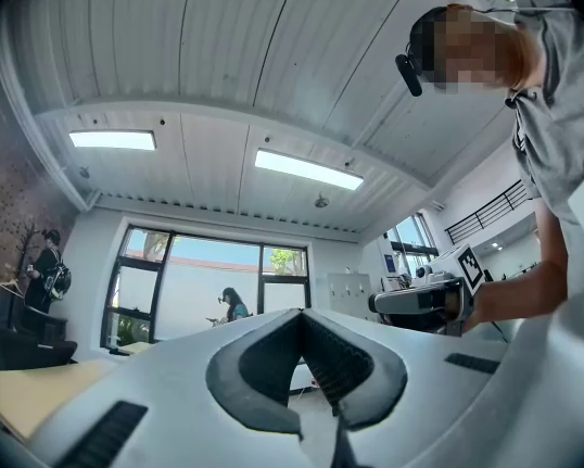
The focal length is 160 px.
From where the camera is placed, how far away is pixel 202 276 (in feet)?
8.082

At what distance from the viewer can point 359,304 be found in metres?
2.325

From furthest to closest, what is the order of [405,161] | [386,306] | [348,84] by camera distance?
[405,161] → [348,84] → [386,306]

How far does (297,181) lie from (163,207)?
2.202 metres

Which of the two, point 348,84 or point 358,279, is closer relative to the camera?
point 348,84

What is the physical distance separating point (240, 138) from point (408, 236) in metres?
5.626

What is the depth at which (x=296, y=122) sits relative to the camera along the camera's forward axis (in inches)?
51.48

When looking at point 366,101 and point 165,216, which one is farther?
point 165,216

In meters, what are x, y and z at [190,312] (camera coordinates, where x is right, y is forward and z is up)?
(-1.544, 2.146, -1.193)

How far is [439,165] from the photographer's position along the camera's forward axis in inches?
66.74

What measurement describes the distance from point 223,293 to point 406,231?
5.599 metres

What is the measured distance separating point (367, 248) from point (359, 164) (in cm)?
225.7

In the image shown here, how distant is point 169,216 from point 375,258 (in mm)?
4117

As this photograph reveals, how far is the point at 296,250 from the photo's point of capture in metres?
3.236

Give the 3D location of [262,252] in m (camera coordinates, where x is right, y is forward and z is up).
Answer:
(-0.550, 2.984, -0.342)

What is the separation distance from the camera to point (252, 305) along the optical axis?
2.530 meters

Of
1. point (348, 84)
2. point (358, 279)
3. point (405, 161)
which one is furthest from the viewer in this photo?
point (358, 279)

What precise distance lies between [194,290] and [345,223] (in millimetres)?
2890

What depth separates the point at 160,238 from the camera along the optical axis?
2.390 m

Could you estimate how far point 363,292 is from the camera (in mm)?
2440

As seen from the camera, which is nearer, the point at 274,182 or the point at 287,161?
the point at 287,161

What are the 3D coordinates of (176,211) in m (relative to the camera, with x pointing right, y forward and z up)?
(-1.876, 2.340, 0.361)

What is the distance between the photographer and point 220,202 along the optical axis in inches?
93.49
